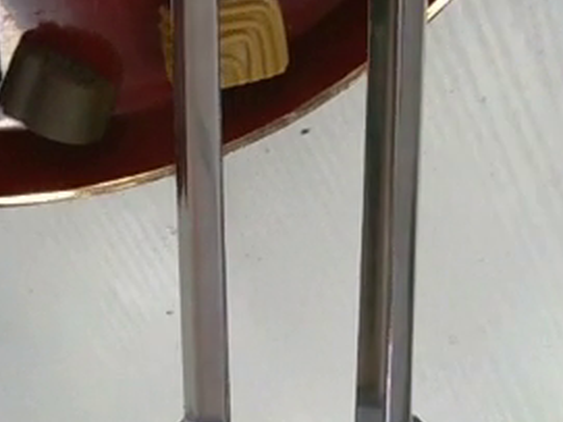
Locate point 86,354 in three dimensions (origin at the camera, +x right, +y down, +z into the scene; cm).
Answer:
(-5.8, 4.3, 26.6)

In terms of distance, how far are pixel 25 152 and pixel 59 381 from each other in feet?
0.257

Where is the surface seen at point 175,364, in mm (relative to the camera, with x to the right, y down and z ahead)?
(-32, 47, 271)

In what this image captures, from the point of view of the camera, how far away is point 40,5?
0.224 metres

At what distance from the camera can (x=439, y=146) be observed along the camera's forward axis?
0.839ft

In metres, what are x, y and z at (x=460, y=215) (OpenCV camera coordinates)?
(0.053, 0.002, 0.265)

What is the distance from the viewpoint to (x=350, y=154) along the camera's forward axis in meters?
0.253

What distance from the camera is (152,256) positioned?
257 mm

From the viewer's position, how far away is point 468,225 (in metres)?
0.267

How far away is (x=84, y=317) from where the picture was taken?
26.1cm

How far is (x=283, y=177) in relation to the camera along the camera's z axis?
0.253m

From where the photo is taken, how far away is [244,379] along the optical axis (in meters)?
0.276

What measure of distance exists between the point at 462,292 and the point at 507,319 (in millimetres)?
20

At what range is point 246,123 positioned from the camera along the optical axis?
21.9 cm
